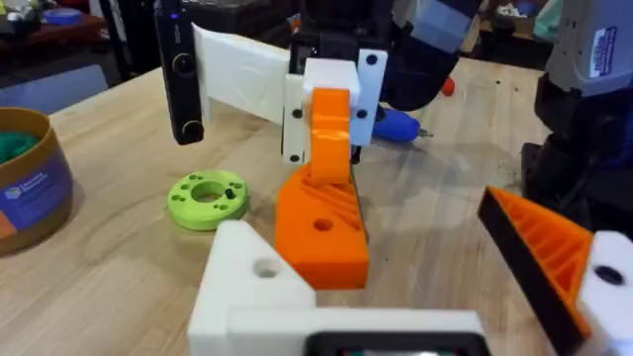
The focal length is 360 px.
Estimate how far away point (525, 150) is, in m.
0.53
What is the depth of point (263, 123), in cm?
58.3
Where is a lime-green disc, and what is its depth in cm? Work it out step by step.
Pixel: (208, 198)
Edges: (167, 200), (247, 200)
Span in the image = 247 - 167 = 80 px
Real span: about 8.7 cm
Depth = focal length * real span / span in the image = 360 * 8.7 / 80 = 39.1 cm
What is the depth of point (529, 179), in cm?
46.6
